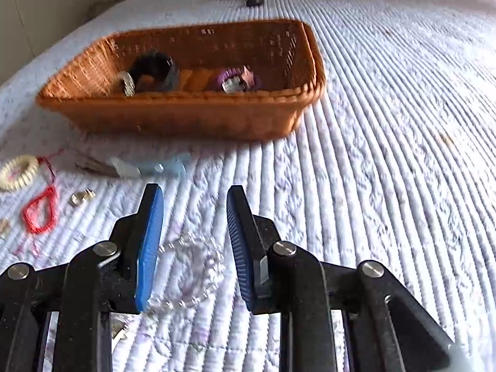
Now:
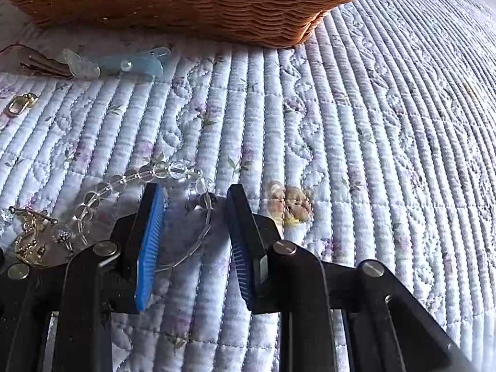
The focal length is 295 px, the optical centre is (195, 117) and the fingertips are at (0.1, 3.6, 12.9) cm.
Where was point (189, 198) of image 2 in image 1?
[206, 257]
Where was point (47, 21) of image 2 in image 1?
[91, 128]
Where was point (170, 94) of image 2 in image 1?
[192, 187]
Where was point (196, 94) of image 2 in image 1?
[210, 185]
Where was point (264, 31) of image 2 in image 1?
[259, 131]
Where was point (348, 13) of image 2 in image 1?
[335, 94]
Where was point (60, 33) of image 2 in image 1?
[103, 139]
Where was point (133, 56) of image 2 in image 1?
[163, 160]
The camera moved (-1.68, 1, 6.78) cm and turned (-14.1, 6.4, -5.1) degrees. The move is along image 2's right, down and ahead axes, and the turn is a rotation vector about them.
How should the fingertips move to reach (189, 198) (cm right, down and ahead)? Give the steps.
In image 1: (206, 257)
Lens distortion: noticeable, but triangulation still works here
With the camera's turn undone = (206, 257) rotated by (14.1, -6.4, 5.1) degrees = (165, 175)
Disparity in x = 165 − 189 = -24 px
Pixels from centre = 165 − 195 = -30 px
Depth = (focal length × move right − pixels from centre × move ahead) ÷ disparity = (295 × (-1.68) − (-30) × 6.78) ÷ (-24) = (-495.6 − (-203.4)) ÷ (-24) = -292.2 ÷ (-24) = 12.2 cm
Right of the camera = (x − centre x) × depth ÷ focal length = (189 − 195) × 12.2 ÷ 295 = -0.2 cm
Down from the camera = (y − centre y) × depth ÷ focal length = (198 − 117) × 12.2 ÷ 295 = 3.3 cm
From the fingertips = (right, down, depth) − fingertips = (-0.2, 3.3, 12.2) − (0.1, 3.6, 12.9) = (-0.3, -0.3, -0.7) cm
Would the fingertips close on that exact spot? yes
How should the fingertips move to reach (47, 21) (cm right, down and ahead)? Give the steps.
In image 1: (91, 128)
Lens distortion: too large to triangulate
Depth by eye ≈ 22.2 cm
Right of the camera ≈ -12.8 cm
Down from the camera ≈ -8.3 cm
From the fingertips = (right, down, depth) − fingertips = (-12.8, -8.3, 22.2) − (0.1, 3.6, 12.9) = (-12.9, -11.9, 9.3) cm
Would the fingertips close on that exact spot? no
